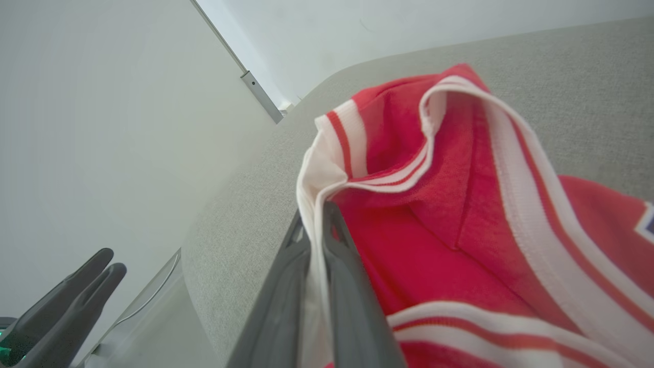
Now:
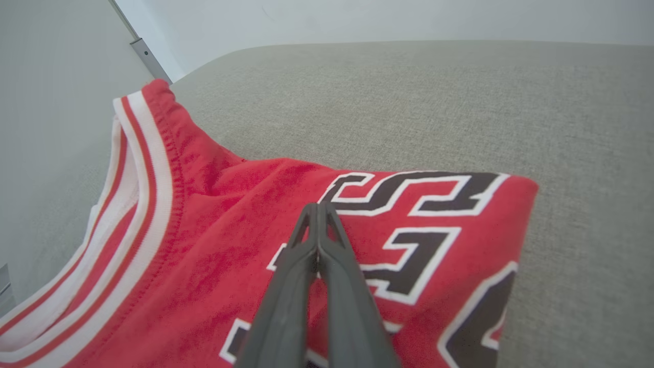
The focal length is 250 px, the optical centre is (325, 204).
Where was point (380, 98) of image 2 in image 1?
[558, 114]
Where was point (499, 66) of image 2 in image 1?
out of view
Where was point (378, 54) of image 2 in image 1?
[524, 57]
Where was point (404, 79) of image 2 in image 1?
[581, 86]
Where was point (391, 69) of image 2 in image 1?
[555, 75]
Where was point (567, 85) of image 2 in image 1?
out of view
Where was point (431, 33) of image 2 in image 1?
[565, 14]
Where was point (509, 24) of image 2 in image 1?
out of view
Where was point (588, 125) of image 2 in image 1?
out of view
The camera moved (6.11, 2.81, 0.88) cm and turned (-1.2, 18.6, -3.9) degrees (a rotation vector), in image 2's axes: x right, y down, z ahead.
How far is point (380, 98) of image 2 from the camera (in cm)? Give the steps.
Match in image 1: (558, 114)
Lens distortion: too large to triangulate
Depth by eye ≈ 20.1 cm
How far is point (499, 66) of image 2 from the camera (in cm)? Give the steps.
Match in image 1: out of view, so can't triangulate
Depth by eye ≈ 18.6 cm
